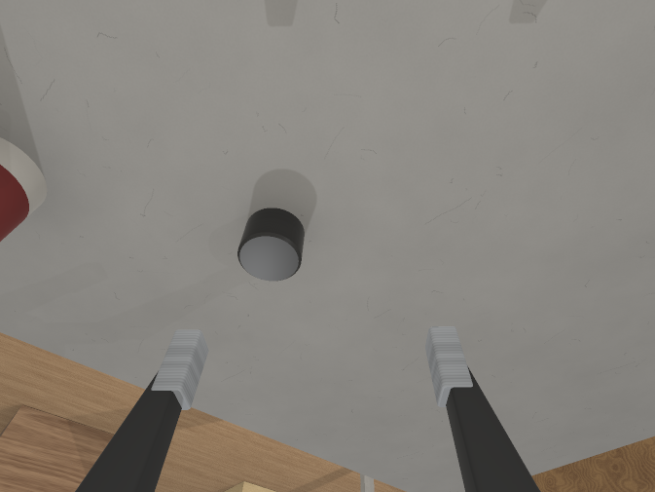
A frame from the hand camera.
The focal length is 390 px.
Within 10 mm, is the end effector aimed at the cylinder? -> no
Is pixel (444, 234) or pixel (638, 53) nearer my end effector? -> pixel (444, 234)
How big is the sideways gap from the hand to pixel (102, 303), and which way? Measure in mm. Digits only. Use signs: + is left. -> +146
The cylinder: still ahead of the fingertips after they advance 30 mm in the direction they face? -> yes
